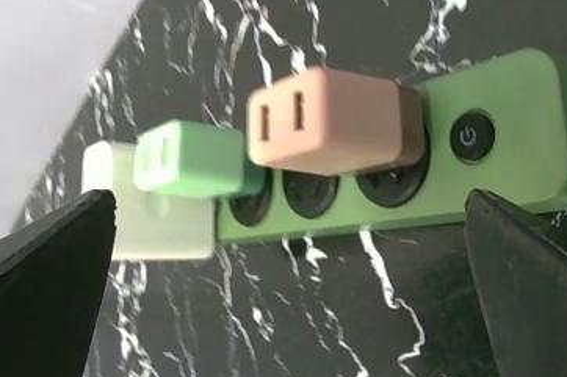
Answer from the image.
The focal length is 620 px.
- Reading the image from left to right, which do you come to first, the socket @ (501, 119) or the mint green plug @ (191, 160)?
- The mint green plug.
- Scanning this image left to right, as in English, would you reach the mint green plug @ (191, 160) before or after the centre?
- Before.
